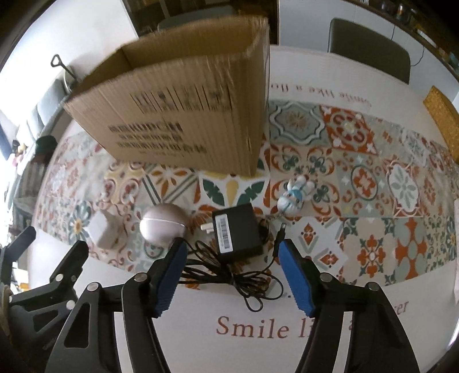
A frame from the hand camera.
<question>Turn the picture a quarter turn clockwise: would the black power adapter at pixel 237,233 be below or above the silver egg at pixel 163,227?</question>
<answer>below</answer>
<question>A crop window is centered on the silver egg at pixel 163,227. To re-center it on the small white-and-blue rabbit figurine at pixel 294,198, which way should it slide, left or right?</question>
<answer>right</answer>
